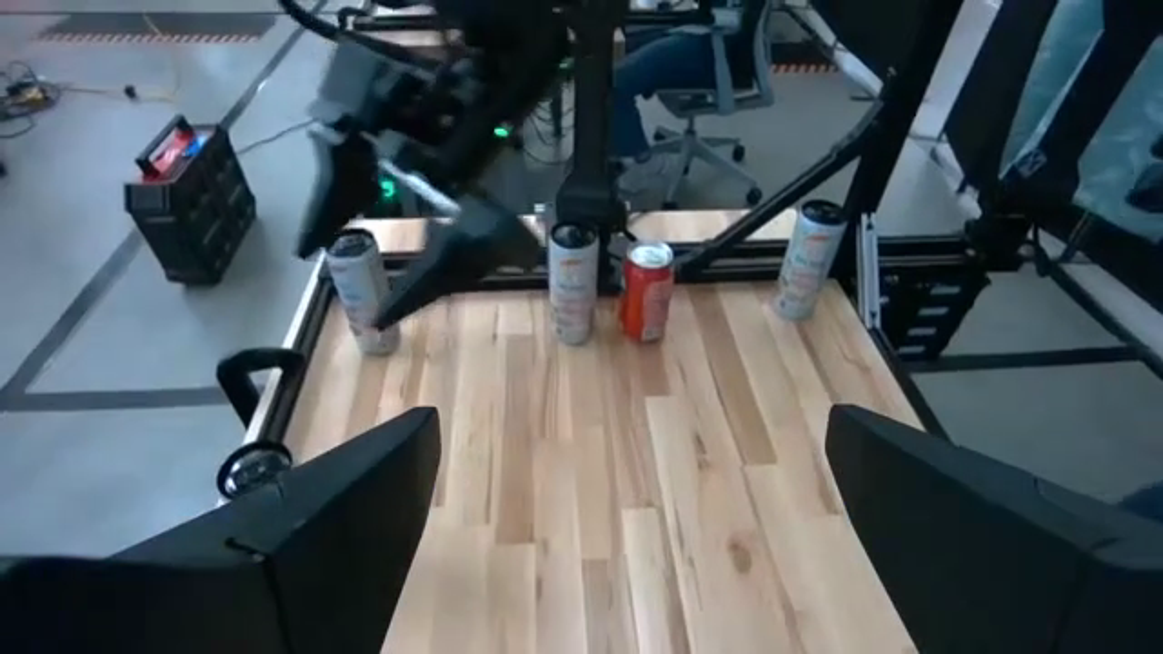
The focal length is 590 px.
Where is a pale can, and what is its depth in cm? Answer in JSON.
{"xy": [818, 235], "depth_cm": 70.4}
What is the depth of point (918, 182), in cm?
283.1
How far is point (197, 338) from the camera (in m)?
1.929
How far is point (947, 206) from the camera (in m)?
2.682
